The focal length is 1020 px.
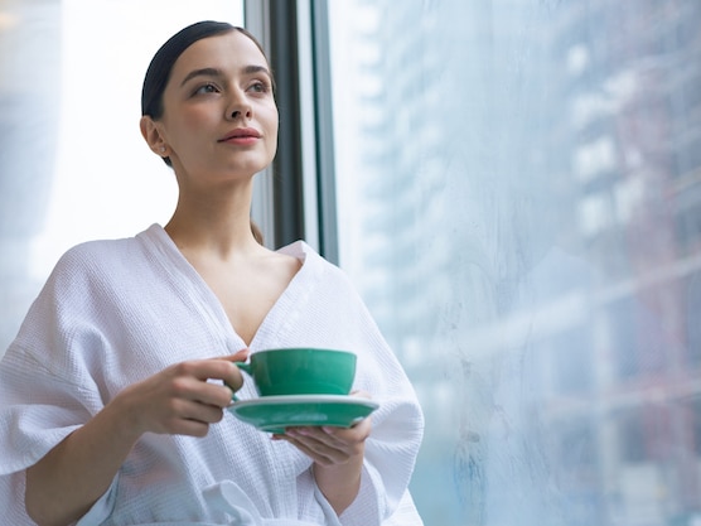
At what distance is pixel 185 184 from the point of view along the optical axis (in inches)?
58.7

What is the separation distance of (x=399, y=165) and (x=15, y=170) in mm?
883

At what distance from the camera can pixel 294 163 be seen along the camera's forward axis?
7.83 feet

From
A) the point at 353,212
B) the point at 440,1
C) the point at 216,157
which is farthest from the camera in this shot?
the point at 353,212

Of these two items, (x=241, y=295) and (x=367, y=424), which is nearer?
(x=367, y=424)

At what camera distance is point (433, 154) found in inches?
70.2

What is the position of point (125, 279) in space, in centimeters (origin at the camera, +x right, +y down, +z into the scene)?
(-31, 2, 138)

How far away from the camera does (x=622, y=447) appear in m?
1.20

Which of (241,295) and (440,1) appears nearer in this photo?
(241,295)

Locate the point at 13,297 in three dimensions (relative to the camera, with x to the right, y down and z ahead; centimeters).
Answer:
(-74, 7, 221)

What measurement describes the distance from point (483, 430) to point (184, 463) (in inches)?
21.2

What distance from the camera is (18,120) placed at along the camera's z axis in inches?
89.8

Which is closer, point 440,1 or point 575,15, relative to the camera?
point 575,15

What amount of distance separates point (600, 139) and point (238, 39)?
57 cm

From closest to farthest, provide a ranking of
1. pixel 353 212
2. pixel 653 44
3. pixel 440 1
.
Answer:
1. pixel 653 44
2. pixel 440 1
3. pixel 353 212

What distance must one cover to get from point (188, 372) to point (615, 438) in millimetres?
520

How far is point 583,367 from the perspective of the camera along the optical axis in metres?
1.29

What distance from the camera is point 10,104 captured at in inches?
89.6

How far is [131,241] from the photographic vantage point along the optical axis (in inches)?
57.7

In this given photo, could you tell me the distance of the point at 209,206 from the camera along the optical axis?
1.49m

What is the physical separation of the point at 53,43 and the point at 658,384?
173 cm

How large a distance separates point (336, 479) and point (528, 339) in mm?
346

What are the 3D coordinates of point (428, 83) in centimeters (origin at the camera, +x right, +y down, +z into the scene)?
(14, -32, 181)
